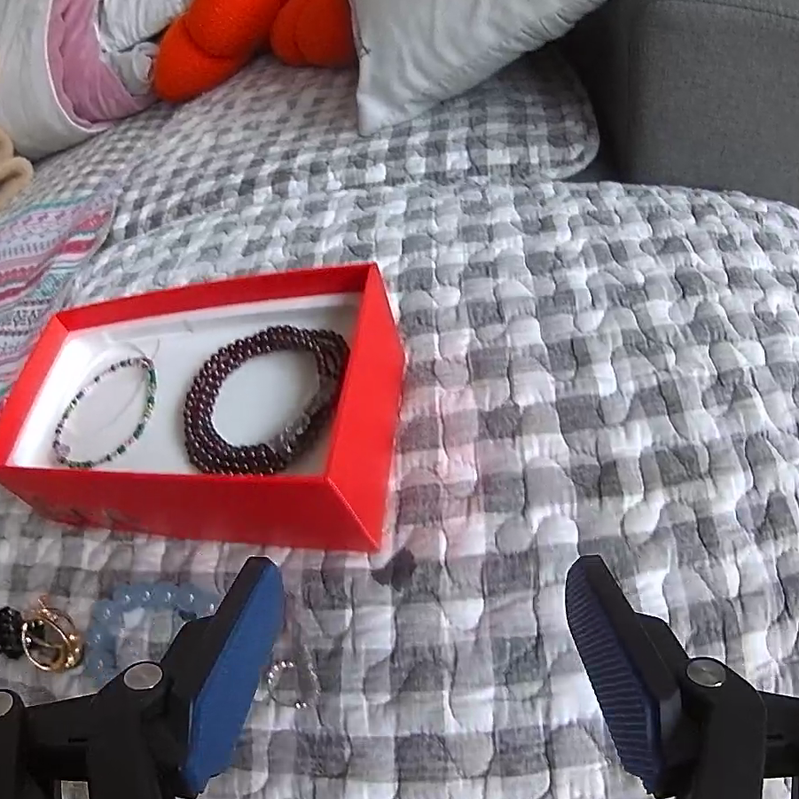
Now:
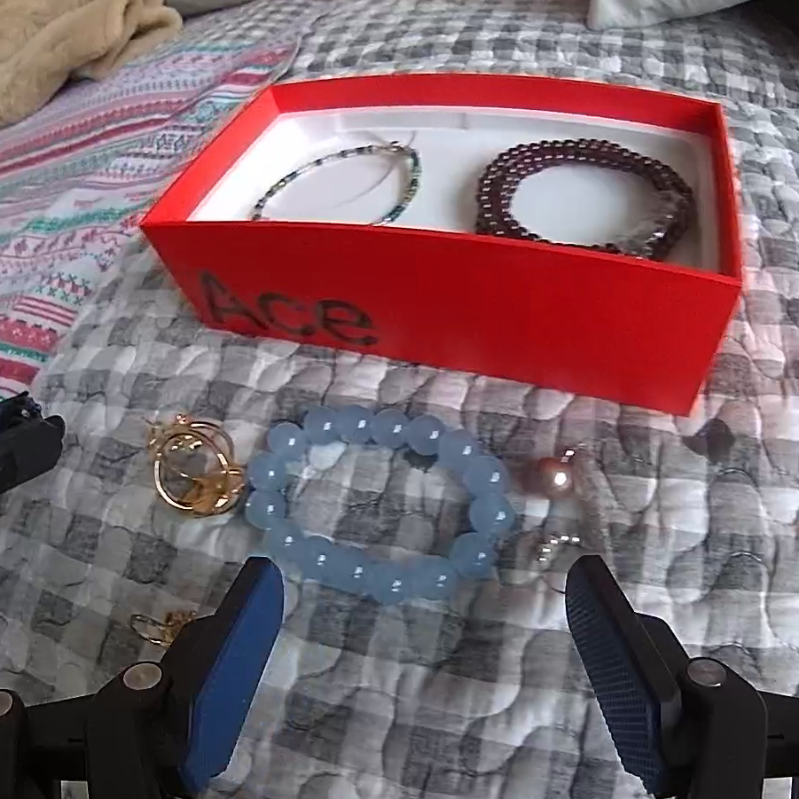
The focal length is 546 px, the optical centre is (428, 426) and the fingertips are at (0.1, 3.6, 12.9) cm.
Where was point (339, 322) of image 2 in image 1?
[123, 519]
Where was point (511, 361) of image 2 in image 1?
[235, 534]
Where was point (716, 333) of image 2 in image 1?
[344, 511]
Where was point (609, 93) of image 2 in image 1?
[283, 278]
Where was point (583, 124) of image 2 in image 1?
[271, 311]
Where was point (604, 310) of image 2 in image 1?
[260, 504]
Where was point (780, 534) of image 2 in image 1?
[459, 640]
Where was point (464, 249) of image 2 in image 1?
[163, 485]
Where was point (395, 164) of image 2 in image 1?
[143, 377]
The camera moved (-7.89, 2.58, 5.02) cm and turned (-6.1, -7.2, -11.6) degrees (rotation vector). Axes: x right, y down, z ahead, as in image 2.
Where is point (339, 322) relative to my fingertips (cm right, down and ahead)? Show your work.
Match in image 1: (123, 519)
Lens distortion: too large to triangulate
Depth ~ 17.2 cm
Right of the camera ~ -2.9 cm
Down from the camera ~ -3.4 cm
From the fingertips = (right, down, depth) - fingertips = (-2.9, -3.4, 17.2) - (0.1, 3.6, 12.9) = (-3.0, -7.0, 4.3) cm
Between the fingers? no
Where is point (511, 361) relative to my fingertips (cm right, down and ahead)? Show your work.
Match in image 1: (235, 534)
Lens distortion: too large to triangulate
Depth ~ 15.9 cm
Right of the camera = (x - centre x) * depth / focal length = (511 - 428) * 15.9 / 546 = 2.4 cm
Down from the camera = (y - centre y) * depth / focal length = (361 - 426) * 15.9 / 546 = -1.9 cm
From the fingertips = (right, down, depth) - fingertips = (2.4, -1.9, 15.9) - (0.1, 3.6, 12.9) = (2.3, -5.5, 3.0) cm
Between the fingers? no
